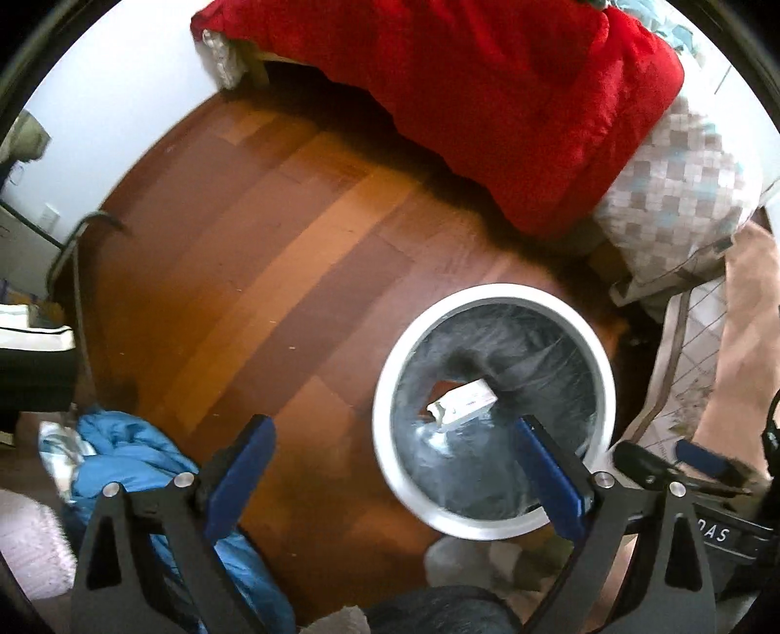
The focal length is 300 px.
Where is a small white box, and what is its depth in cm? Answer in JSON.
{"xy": [463, 403], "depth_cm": 44.0}
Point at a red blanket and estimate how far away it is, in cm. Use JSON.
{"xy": [487, 98], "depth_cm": 35.3}
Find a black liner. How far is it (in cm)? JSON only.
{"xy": [536, 351], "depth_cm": 34.0}
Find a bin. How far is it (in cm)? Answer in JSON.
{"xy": [493, 409], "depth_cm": 46.5}
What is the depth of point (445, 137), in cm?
48.5
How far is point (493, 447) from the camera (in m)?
0.414
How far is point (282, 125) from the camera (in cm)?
72.8
